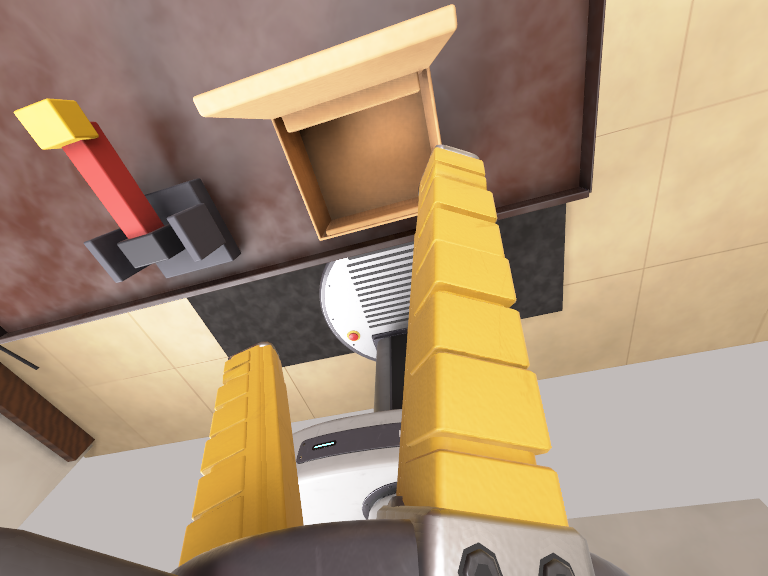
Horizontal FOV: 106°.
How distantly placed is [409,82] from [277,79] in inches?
5.17

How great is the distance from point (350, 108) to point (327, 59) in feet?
0.359

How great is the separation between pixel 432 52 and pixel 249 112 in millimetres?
119

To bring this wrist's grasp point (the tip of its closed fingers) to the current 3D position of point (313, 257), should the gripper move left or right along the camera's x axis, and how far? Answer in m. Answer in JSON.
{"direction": "left", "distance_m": 0.096}

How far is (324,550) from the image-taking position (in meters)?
0.032

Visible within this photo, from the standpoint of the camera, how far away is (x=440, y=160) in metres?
0.085

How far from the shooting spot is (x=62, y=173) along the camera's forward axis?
343mm

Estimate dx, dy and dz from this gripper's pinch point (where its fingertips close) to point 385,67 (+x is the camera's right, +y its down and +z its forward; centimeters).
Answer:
(-0.3, -15.1, 3.7)

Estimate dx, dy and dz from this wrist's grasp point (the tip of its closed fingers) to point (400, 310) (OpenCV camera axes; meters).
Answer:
(0.052, 0.058, 0.837)

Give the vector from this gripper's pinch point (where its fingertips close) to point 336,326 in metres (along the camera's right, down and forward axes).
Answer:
(-0.169, 0.117, 0.874)

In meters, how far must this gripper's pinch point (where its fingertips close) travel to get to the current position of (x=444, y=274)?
0.087

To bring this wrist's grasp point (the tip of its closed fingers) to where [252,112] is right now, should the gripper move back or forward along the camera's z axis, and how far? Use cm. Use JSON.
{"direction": "forward", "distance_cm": 4.9}

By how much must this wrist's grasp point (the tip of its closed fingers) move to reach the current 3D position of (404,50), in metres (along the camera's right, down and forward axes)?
(0.007, -0.138, 0.008)

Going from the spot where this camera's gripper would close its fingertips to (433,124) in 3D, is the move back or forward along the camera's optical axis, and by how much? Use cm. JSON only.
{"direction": "forward", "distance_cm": 12.3}

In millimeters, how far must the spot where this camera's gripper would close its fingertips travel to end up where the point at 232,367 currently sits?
74

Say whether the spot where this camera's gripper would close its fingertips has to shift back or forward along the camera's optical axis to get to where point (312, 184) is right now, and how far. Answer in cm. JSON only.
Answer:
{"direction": "forward", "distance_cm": 17.8}

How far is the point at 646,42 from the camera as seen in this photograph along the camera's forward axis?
32.85 inches

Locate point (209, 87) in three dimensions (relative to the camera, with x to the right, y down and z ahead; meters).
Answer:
(-0.180, -0.207, 0.300)

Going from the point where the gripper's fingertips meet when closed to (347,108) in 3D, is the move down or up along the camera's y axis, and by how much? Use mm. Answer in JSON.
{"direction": "up", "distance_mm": 169}

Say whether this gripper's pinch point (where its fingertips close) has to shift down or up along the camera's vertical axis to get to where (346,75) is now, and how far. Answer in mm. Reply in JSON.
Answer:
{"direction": "up", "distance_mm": 138}
